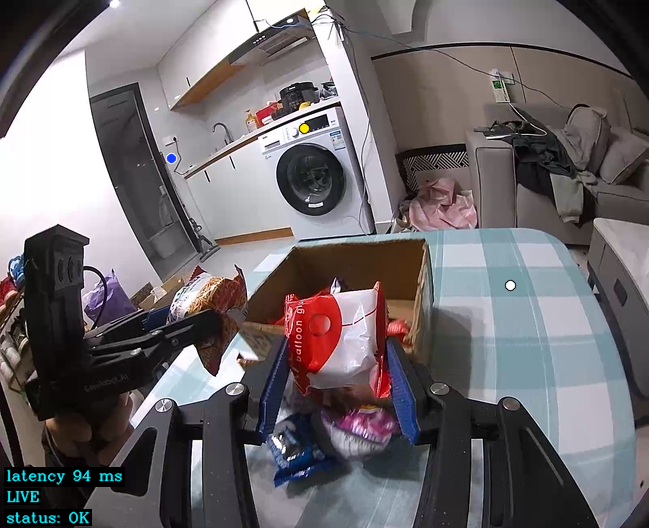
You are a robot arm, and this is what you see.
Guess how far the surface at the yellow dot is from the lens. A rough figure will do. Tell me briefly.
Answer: Approximately 1.5 m.
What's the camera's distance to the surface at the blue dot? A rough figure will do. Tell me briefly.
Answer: It's 2.2 m away.
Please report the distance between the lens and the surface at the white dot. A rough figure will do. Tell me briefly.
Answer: The depth is 0.3 m.
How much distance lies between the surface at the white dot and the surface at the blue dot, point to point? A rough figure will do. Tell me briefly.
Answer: I'd say 3.2 m.
